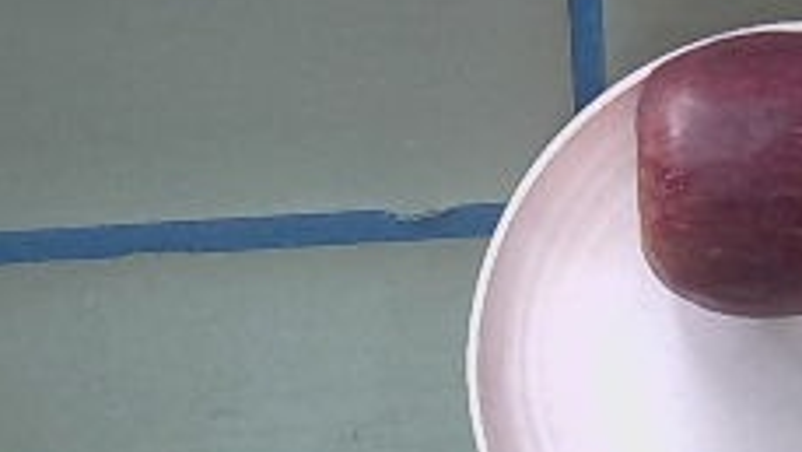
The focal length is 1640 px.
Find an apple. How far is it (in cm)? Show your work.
Pixel: (761, 131)
Edge pixels: (762, 32), (774, 316)
Size in pixels = √((774 - 762)² + (316 - 32)²) = 284 px
Real size ≈ 7.3 cm
Depth = focal length × real size / size in pixels = 1640 × 7.3 / 284 = 42.2 cm
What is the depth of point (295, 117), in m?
0.49
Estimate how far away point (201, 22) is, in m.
0.48
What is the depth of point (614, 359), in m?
0.49
